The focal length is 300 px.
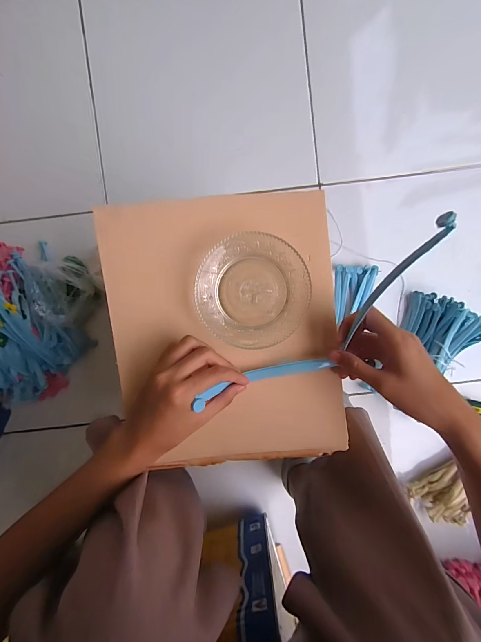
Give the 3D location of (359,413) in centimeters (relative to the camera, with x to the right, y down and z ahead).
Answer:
(15.0, 11.6, 37.6)

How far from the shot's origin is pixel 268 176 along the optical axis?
69.7 centimetres

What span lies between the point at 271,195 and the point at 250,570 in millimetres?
512

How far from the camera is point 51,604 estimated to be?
200mm

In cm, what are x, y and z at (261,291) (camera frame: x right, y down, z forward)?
(2.2, -3.1, 31.3)

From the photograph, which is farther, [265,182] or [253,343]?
[265,182]

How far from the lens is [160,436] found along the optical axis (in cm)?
27.0

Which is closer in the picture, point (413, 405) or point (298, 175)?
point (413, 405)

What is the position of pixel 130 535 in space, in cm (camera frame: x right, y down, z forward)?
(-7.7, 15.1, 21.0)

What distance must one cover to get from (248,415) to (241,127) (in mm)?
626

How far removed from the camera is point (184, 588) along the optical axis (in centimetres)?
19.9

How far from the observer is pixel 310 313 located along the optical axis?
1.053 feet

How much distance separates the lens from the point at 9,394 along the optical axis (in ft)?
1.645

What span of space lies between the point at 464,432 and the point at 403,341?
0.083 meters

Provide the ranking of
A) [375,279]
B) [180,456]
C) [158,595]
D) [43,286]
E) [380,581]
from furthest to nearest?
[375,279] > [43,286] > [180,456] > [380,581] > [158,595]

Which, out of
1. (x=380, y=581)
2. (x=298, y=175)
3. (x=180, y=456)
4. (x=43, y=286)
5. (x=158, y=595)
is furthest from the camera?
(x=298, y=175)

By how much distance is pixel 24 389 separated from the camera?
1.686ft

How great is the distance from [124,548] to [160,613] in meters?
0.043

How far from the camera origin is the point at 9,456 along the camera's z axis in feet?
2.204

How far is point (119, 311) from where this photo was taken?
319 mm

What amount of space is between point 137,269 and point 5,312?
1.000 feet

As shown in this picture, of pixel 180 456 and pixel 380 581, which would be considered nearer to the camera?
pixel 380 581

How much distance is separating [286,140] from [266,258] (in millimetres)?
474
